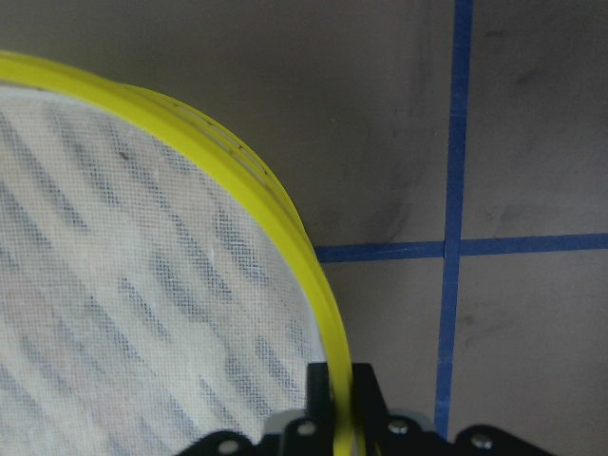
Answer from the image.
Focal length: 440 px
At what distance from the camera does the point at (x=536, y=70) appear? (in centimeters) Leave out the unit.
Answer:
24.7
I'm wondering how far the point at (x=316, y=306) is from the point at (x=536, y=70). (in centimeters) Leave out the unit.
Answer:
19.9
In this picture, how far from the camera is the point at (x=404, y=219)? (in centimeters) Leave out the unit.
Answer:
25.7
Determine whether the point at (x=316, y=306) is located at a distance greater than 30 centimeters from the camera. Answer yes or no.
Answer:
no
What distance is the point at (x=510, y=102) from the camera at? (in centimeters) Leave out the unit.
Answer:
24.9
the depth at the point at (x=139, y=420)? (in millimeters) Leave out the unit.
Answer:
205
